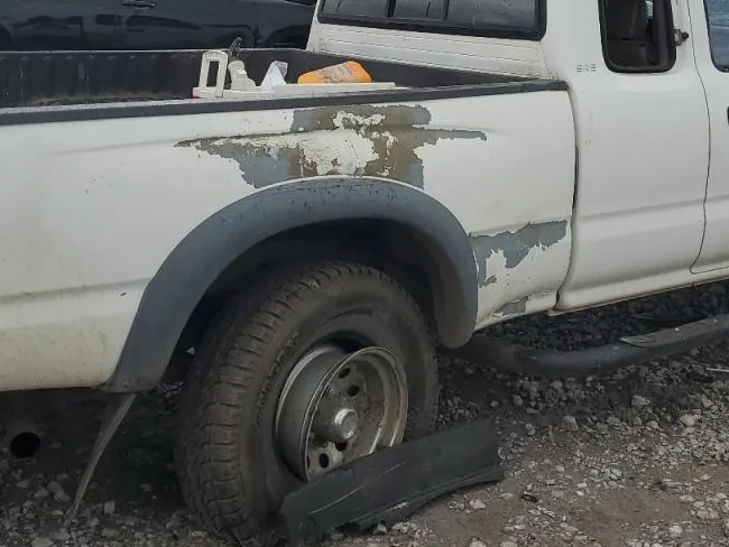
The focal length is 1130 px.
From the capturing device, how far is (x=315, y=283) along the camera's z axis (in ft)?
10.6

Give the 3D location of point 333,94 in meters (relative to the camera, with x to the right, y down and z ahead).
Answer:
(-0.09, -0.51, 3.21)

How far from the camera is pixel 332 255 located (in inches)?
136

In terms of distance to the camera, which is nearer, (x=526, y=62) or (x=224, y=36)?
(x=526, y=62)

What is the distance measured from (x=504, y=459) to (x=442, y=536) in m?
0.63

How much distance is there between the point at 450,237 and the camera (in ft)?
11.2

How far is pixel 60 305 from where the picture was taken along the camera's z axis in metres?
2.81

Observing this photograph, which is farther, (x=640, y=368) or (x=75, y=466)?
(x=640, y=368)

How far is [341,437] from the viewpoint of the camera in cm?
341

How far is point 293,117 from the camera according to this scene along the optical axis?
10.2ft

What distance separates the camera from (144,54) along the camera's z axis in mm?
4852

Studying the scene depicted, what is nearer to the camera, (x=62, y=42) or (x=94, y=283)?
(x=94, y=283)

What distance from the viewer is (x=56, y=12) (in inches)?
332

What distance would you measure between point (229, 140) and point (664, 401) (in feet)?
7.81

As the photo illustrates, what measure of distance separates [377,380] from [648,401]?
148cm

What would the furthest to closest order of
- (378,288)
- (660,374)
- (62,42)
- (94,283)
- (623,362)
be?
(62,42) → (660,374) → (623,362) → (378,288) → (94,283)

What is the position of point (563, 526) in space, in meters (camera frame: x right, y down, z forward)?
(0.61, 0.77, 3.53)

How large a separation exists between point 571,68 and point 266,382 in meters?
1.50

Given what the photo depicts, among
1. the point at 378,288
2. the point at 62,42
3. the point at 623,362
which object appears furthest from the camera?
the point at 62,42

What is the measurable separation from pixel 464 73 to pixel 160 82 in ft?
5.10

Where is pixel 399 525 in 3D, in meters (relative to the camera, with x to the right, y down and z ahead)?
(0.11, 0.76, 3.48)

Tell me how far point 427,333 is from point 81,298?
1.17 metres

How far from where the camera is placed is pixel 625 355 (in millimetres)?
3930
